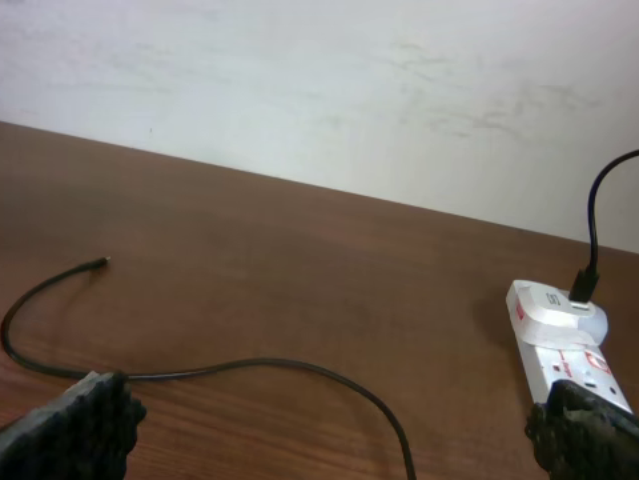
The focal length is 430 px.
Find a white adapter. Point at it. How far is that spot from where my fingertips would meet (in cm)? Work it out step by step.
Where the fingertips would meet: at (340, 397), depth ≈ 9.5 cm
White adapter: at (559, 326), depth ≈ 34.1 cm
Ahead = object depth − fingertip depth = 34.1 − 9.5 = 24.6 cm
Right of the fingertips ≈ 17.4 cm
Down from the fingertips ≈ 3.4 cm
Total distance = √(ahead² + right² + down²) = √(24.6² + 17.4² + 3.4²) = 30.3 cm
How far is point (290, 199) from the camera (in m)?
0.585
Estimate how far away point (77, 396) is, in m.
0.078
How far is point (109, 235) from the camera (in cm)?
44.1
